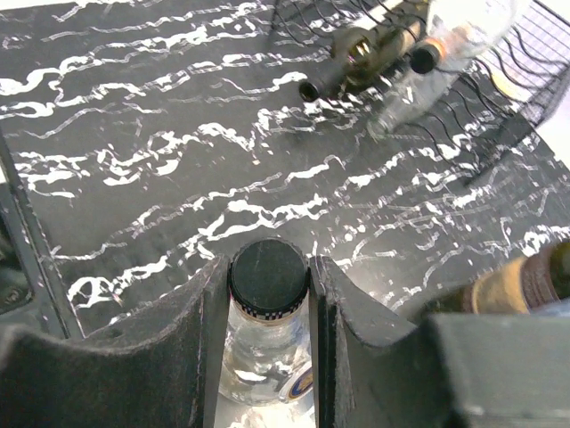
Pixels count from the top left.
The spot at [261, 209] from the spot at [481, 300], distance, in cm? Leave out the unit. 23.8
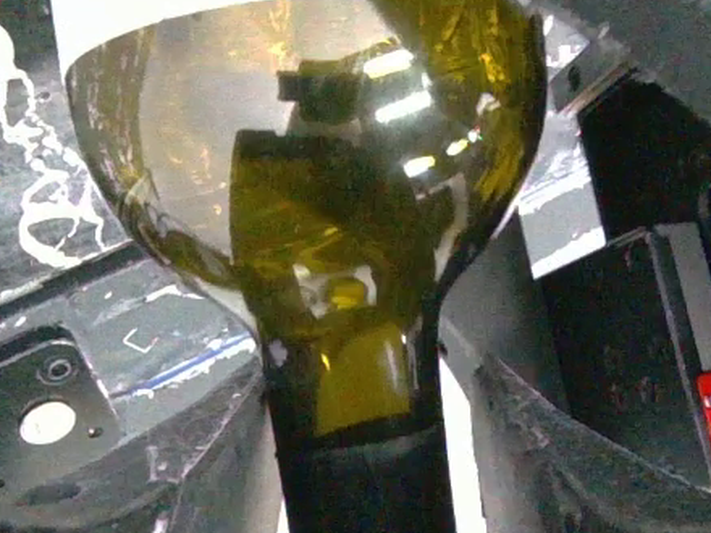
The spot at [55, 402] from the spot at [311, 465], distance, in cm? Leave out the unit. 20.5
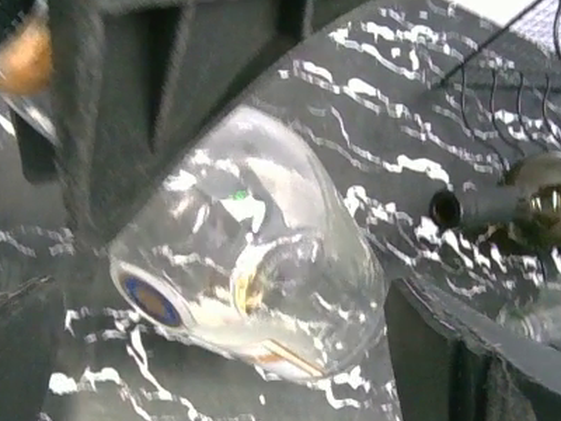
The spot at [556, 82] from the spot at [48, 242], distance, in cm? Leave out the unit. 54.5
